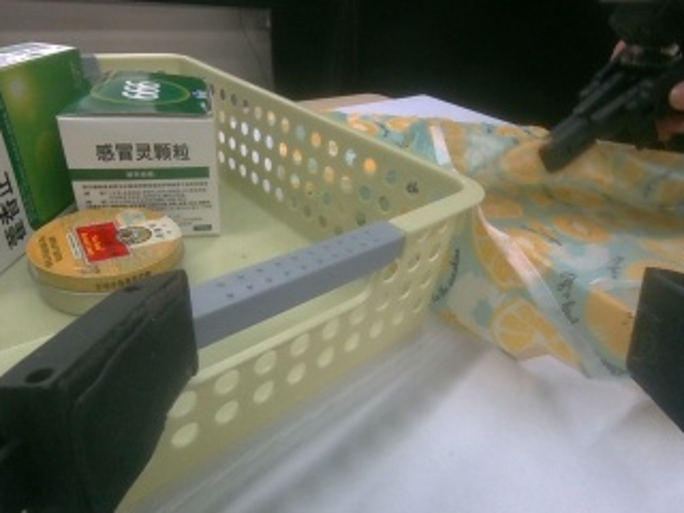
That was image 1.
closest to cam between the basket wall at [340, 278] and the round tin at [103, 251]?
the basket wall

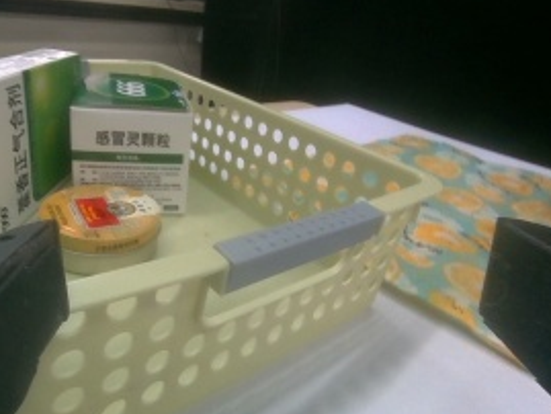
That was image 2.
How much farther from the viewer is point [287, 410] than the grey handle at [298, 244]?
roughly 1.6 inches

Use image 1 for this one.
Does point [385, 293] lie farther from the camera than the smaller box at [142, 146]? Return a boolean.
false

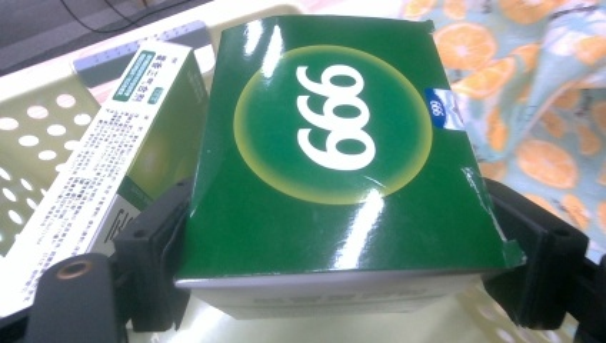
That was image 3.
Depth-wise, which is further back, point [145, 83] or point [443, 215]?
point [145, 83]

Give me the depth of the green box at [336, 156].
roughly 2.7 inches

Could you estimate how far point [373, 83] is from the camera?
roughly 3.1 inches

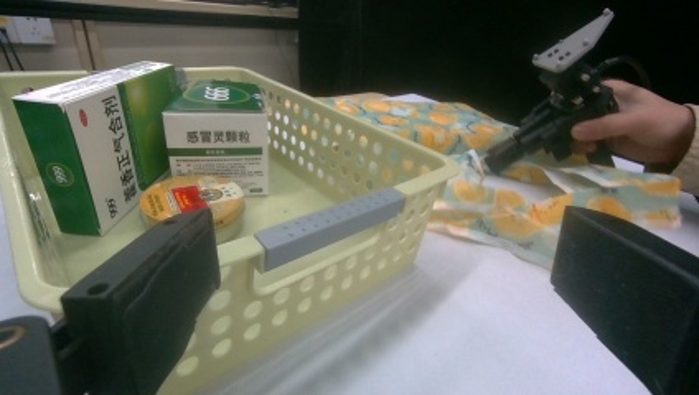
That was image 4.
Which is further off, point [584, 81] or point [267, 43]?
point [267, 43]

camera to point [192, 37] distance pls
roughly 57.2 inches

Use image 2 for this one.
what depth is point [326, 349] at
roughly 8.9 inches

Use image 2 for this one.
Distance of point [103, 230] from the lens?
roughly 9.4 inches

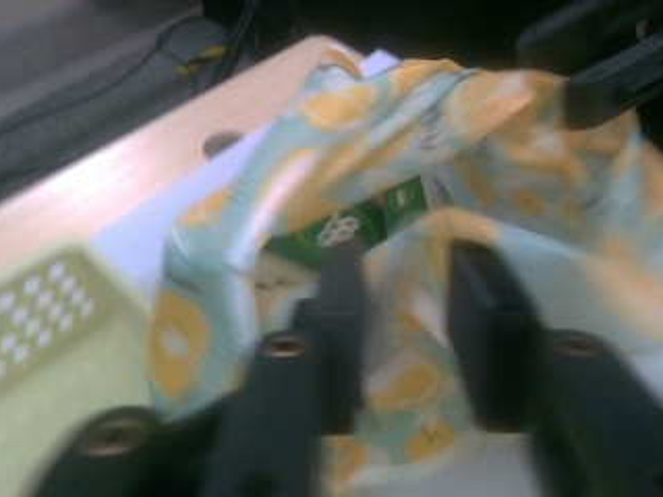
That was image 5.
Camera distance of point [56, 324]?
roughly 12.1 inches

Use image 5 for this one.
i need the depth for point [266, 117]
roughly 20.4 inches

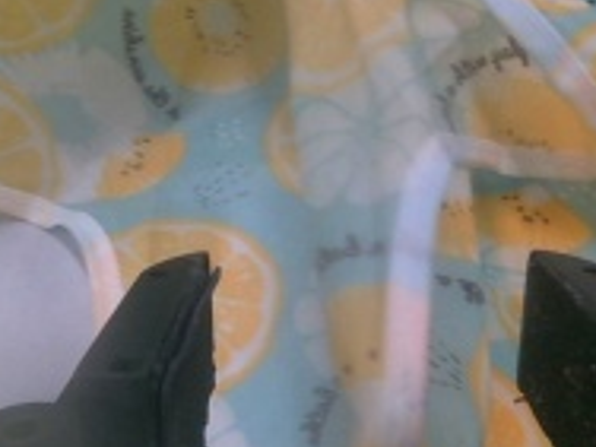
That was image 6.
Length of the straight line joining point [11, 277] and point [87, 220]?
roughly 1.0 inches

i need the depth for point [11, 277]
roughly 7.4 inches

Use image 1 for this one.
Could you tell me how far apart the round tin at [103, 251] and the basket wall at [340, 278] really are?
roughly 5.8 inches

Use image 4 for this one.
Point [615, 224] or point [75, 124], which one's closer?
point [615, 224]

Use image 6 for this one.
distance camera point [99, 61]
roughly 7.6 inches

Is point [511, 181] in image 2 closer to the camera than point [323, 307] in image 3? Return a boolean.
false

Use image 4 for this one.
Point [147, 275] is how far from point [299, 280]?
roughly 4.4 inches

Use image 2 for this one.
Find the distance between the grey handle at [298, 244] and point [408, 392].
roughly 4.4 inches

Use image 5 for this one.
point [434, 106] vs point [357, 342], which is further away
point [434, 106]

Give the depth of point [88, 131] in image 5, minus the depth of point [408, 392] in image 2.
45.7 inches

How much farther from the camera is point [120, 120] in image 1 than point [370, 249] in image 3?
7.3 inches

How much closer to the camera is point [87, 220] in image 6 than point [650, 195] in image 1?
6.0 inches

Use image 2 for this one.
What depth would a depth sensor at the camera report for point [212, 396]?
roughly 7.3 inches

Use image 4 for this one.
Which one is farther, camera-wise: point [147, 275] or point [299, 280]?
point [299, 280]

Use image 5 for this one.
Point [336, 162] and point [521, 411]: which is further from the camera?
point [336, 162]

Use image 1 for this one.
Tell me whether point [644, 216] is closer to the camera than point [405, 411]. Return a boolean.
false

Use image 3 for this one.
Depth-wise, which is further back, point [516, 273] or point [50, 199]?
point [50, 199]

